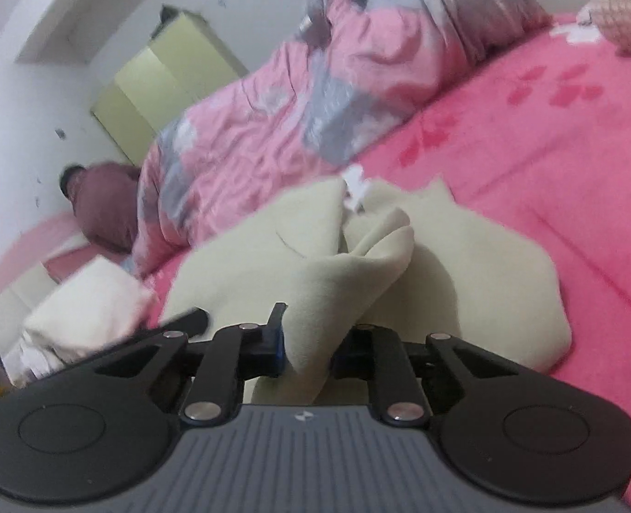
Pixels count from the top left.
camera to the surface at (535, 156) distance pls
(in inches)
8.4 in.
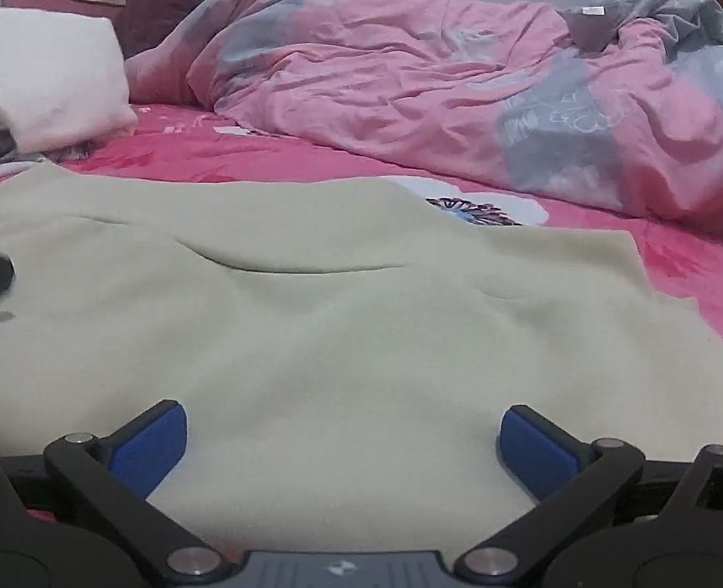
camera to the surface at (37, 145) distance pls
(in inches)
18.8 in.
